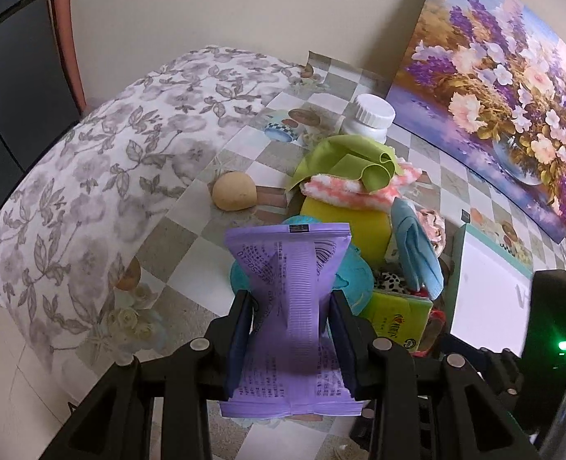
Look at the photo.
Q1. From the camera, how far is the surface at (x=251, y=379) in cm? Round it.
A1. 9

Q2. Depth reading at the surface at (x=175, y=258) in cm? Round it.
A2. 24

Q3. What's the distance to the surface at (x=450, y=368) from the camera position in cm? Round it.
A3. 6

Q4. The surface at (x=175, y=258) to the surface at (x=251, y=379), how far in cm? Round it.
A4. 18

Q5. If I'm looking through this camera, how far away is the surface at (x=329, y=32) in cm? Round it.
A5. 42

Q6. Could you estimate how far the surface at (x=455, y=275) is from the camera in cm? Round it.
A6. 25

